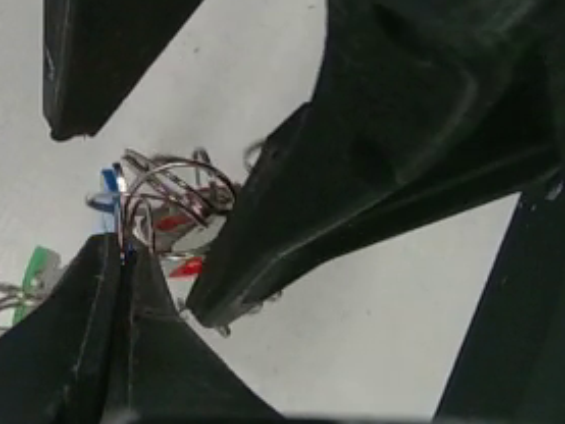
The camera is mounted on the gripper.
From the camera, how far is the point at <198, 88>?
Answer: It's about 0.420 meters away.
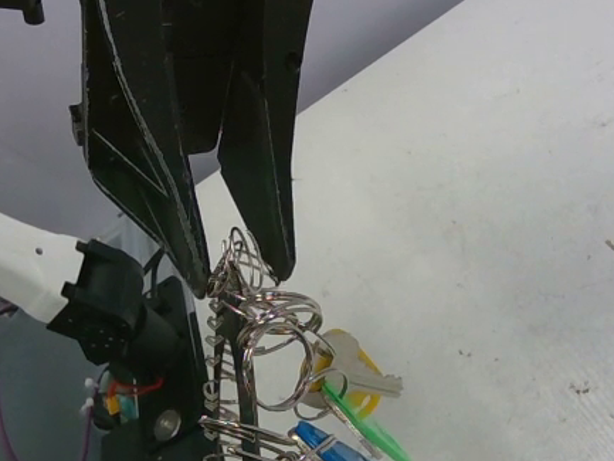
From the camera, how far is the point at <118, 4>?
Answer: It's about 0.165 meters away.
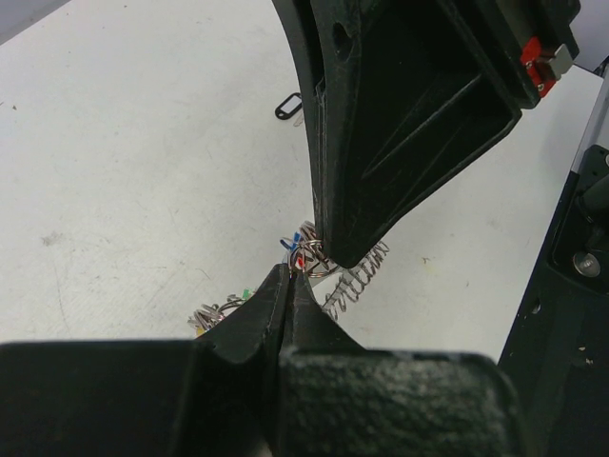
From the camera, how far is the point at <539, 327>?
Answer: It's about 0.381 meters away.
